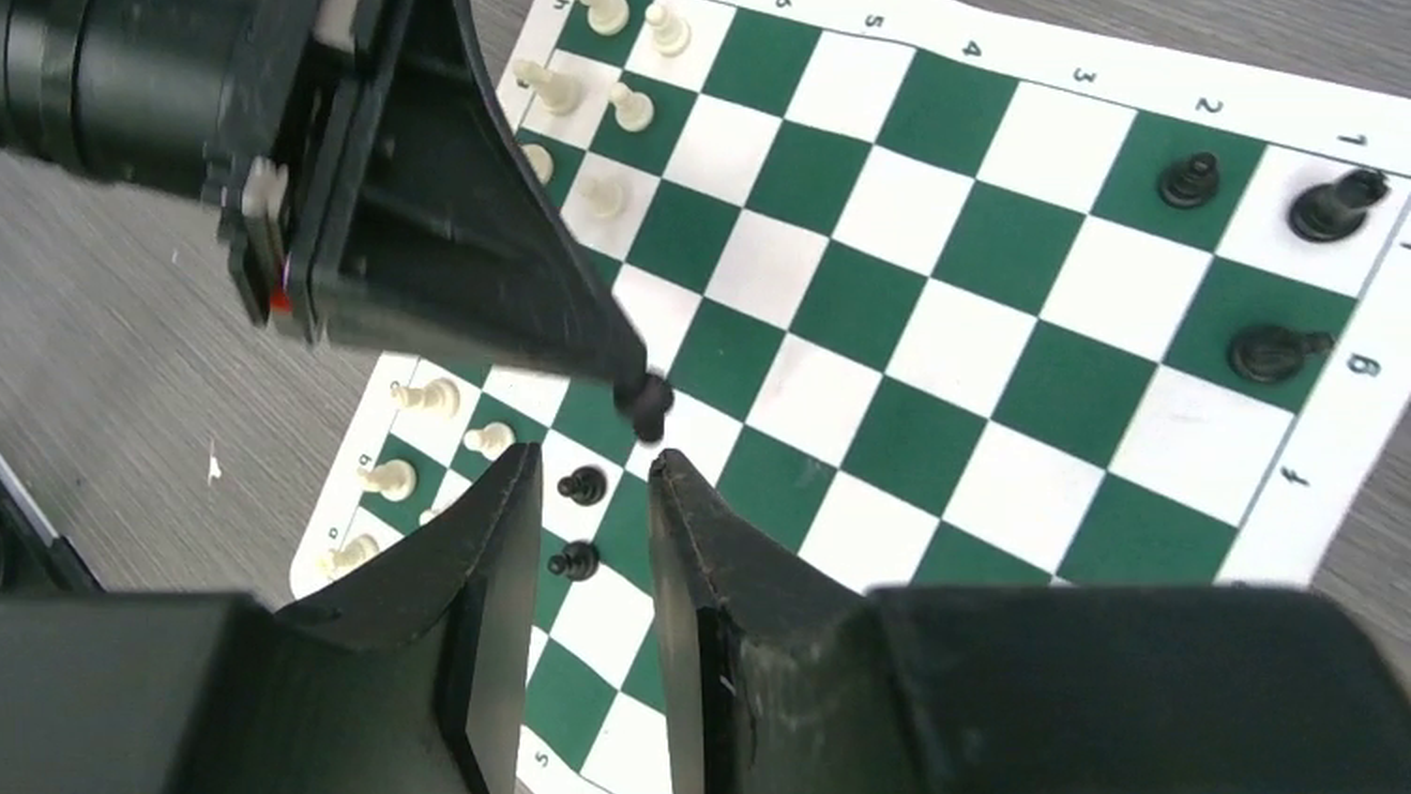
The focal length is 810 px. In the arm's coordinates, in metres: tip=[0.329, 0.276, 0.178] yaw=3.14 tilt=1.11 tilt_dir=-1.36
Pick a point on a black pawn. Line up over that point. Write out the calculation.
Black pawn: pixel (1331, 207)
Spot straight below the gripper: (770, 492)
Gap right in the picture ≈ 0.167 m
Gap up in the picture ≈ 0.075 m
Picture right, in the arm's axes = (cos(yaw), sin(yaw)) = (cos(3.14), sin(3.14)) = (-1.000, 0.002)
Picture up, in the arm's axes = (-sin(yaw), cos(yaw)) = (-0.002, -1.000)
Move = gap right · picture right + gap up · picture up = 0.167 · (-1.000, 0.002) + 0.075 · (-0.002, -1.000) = (-0.167, -0.075) m
Goal = tip + move = (0.329, 0.276) + (-0.167, -0.075) = (0.162, 0.201) m
Length of the move = √((-0.167)² + (-0.075)²) = 0.183 m
Already lined up (within 0.02 m)? 0.183 ≥ 0.02, so no
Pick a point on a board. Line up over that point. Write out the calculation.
Board: pixel (927, 299)
Spot straight below the gripper: (770, 492)
Gap right in the picture ≈ 0.059 m
Gap up in the picture ≈ 0.064 m
Picture right, in the arm's axes = (cos(yaw), sin(yaw)) = (cos(3.14), sin(3.14)) = (-1.000, 0.002)
Picture up, in the arm's axes = (-sin(yaw), cos(yaw)) = (-0.002, -1.000)
Move = gap right · picture right + gap up · picture up = 0.059 · (-1.000, 0.002) + 0.064 · (-0.002, -1.000) = (-0.059, -0.064) m
Goal = tip + move = (0.329, 0.276) + (-0.059, -0.064) = (0.270, 0.212) m
Length of the move = √((-0.059)² + (-0.064)²) = 0.087 m
Already lined up (within 0.02 m)? 0.087 ≥ 0.02, so no
